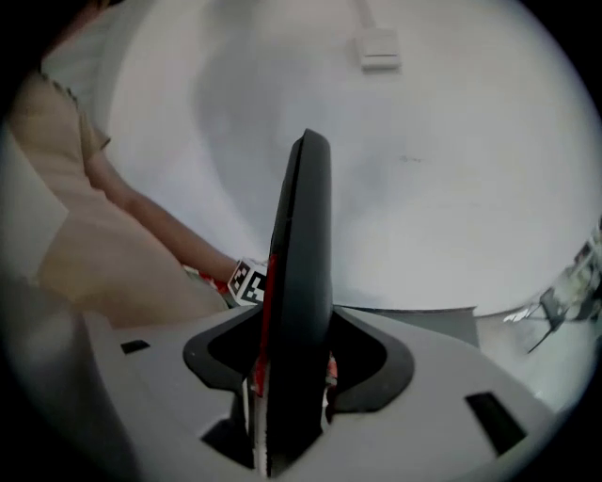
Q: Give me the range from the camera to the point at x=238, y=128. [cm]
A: 37.1
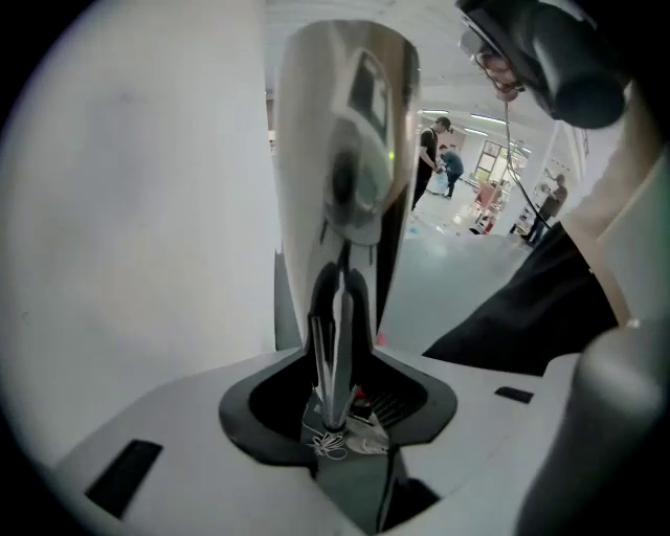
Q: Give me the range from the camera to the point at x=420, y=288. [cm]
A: 127.0
